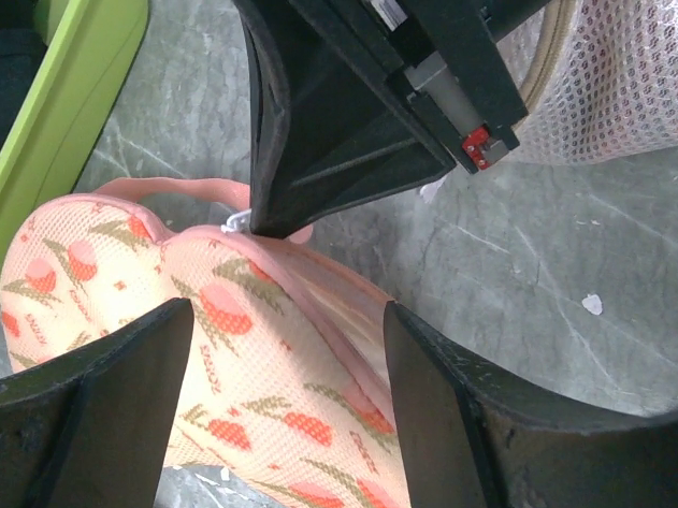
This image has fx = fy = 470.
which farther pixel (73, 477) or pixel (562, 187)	Pixel (562, 187).
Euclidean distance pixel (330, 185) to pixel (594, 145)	0.121 m.
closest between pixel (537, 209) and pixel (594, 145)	Pixel (594, 145).
